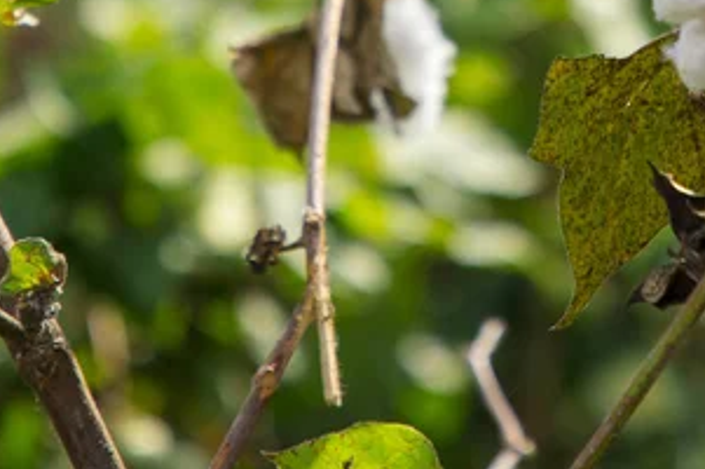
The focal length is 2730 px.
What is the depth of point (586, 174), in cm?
84.1
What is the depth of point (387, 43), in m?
1.13
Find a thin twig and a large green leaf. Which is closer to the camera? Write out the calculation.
Thin twig: pixel (319, 155), depth ≈ 96.5 cm
Large green leaf: pixel (621, 153), depth ≈ 84.0 cm
Compare the depths: 84.0 < 96.5
Answer: large green leaf
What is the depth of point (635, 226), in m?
0.84
